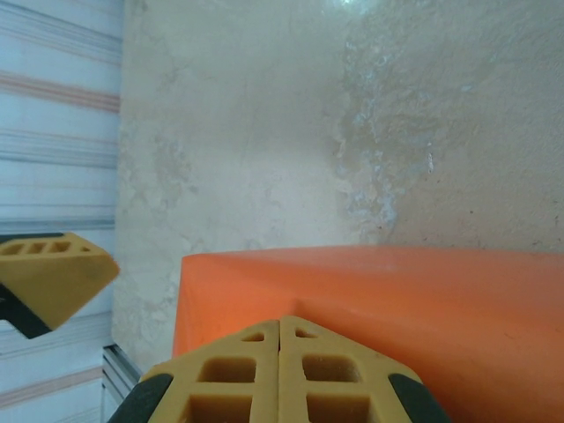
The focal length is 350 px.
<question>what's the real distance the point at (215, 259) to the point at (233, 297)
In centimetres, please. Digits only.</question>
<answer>2.2</answer>
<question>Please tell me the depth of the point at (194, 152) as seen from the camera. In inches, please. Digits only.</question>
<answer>16.8</answer>
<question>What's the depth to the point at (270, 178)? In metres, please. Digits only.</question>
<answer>0.326</answer>
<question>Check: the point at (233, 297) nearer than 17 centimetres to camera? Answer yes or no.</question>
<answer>yes</answer>
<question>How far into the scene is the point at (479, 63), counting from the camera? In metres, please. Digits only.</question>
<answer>0.197</answer>
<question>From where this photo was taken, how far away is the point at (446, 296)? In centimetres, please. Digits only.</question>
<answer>7.4</answer>
